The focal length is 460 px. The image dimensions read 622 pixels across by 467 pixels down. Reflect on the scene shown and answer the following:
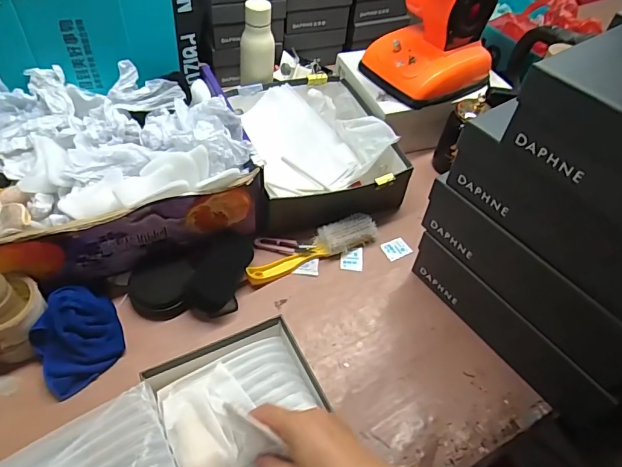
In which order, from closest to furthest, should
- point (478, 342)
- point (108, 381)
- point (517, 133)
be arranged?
point (517, 133), point (108, 381), point (478, 342)

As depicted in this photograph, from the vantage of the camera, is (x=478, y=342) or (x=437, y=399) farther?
(x=478, y=342)

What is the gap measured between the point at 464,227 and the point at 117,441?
0.474 m

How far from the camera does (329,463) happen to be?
37.8cm

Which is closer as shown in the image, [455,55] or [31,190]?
[31,190]

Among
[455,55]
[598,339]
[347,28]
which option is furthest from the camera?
[347,28]

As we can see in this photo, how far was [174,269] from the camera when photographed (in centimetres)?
66.2

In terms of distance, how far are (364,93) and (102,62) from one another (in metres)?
0.461

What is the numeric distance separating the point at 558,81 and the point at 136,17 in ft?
1.935

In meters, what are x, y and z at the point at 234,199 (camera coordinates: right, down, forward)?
(-0.116, -0.051, 0.683)

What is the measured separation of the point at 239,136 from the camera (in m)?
0.687

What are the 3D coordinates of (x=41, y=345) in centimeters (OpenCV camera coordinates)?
(-34.0, 14.0, 57.1)

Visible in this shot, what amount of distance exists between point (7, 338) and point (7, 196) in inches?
7.64

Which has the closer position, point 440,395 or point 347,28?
point 440,395

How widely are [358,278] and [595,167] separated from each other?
0.386 metres

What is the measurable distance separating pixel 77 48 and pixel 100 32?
45 mm

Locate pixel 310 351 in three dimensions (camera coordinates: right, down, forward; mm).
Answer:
(-1, 163, 640)

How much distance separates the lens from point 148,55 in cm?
71.8

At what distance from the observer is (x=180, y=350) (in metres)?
0.621

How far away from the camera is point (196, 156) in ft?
2.046

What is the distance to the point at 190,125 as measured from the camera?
657 mm

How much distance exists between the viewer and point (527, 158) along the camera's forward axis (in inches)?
18.61

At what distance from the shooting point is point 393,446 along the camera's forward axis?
1.861 feet
